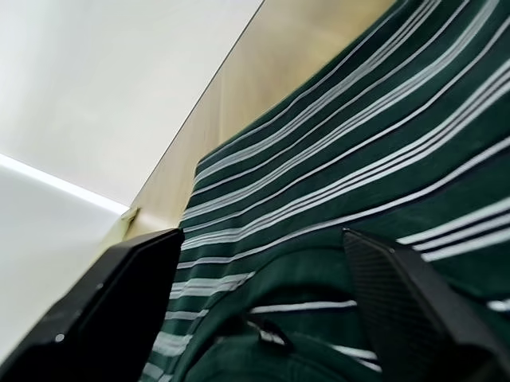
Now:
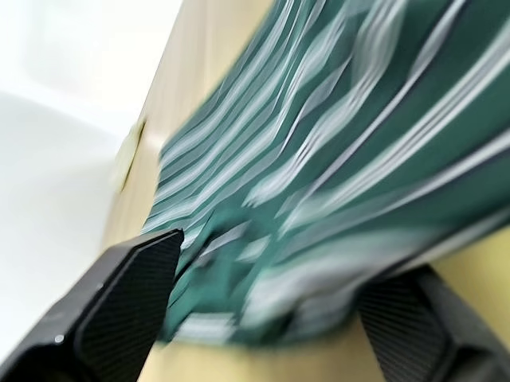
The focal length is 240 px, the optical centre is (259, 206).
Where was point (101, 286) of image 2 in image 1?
on the gripper
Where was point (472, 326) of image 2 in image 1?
on the gripper
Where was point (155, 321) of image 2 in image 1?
on the gripper
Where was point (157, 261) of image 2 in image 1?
on the gripper
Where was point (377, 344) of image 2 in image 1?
on the gripper
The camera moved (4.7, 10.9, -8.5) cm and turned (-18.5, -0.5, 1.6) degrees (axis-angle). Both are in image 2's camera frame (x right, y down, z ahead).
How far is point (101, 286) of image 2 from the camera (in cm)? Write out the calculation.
In image 1: it moves with the camera, so can't triangulate
Estimated depth ≈ 5.6 cm
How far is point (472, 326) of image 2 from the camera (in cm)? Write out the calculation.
In image 1: it moves with the camera, so can't triangulate
Estimated depth ≈ 4.6 cm
